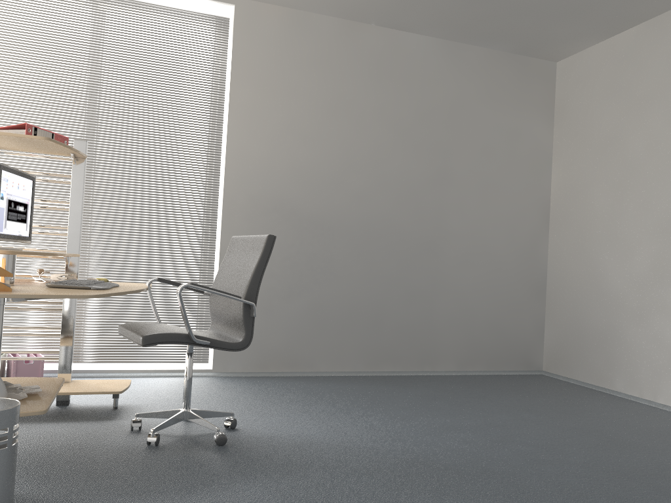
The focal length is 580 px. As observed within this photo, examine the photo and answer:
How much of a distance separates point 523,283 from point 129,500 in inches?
166

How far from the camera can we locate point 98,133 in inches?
170

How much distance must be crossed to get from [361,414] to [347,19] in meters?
3.24

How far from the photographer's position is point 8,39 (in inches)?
163

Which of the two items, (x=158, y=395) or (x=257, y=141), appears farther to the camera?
(x=257, y=141)

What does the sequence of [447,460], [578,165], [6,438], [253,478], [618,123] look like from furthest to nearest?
[578,165], [618,123], [447,460], [253,478], [6,438]

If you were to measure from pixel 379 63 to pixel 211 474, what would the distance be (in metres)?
3.73

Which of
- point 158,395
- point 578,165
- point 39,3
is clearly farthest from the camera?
point 578,165

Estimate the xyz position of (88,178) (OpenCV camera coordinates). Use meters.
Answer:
(-1.83, -0.54, 4.30)

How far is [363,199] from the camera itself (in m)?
4.94

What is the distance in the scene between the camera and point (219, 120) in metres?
4.62

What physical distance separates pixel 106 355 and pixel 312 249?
1.77m

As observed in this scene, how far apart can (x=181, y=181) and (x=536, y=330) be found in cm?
350

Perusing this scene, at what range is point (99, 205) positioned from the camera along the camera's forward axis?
14.2 ft

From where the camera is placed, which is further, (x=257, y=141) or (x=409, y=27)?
(x=409, y=27)

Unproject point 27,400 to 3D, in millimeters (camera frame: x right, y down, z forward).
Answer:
(-1262, 610, 2378)

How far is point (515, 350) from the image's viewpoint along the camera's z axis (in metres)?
5.42

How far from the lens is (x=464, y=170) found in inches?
207

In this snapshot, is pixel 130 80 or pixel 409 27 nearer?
pixel 130 80

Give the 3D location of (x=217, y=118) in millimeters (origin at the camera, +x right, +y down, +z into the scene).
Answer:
(-934, -1054, 4614)

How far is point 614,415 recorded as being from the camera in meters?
3.94

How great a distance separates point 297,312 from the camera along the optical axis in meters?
4.74

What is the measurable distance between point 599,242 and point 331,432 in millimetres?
3077
